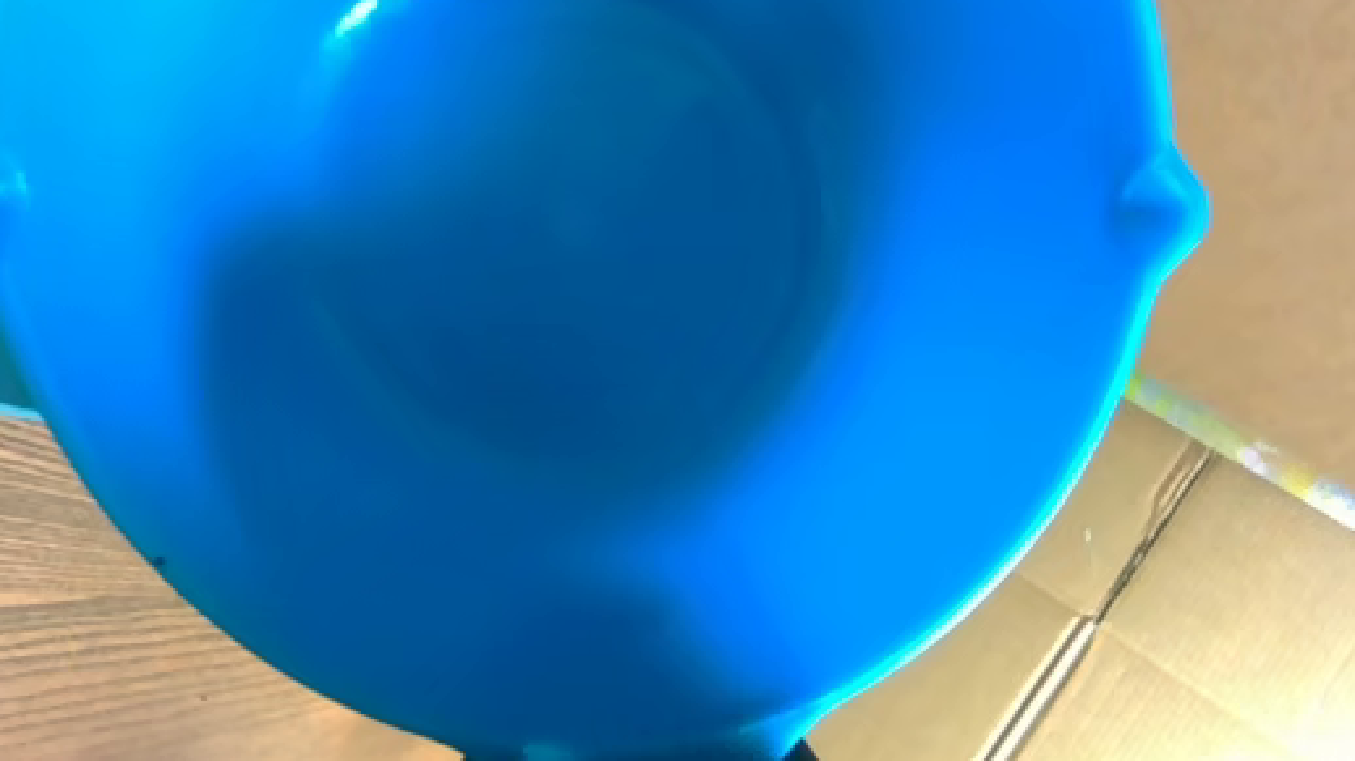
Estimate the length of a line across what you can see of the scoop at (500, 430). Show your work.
Physical span ≈ 8.3 cm
Endpoints: (56, 430), (1099, 430)
Span in the image = 1099 - 56 = 1043 px
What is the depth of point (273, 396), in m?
0.09
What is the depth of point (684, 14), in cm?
9.9
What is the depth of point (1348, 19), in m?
0.41
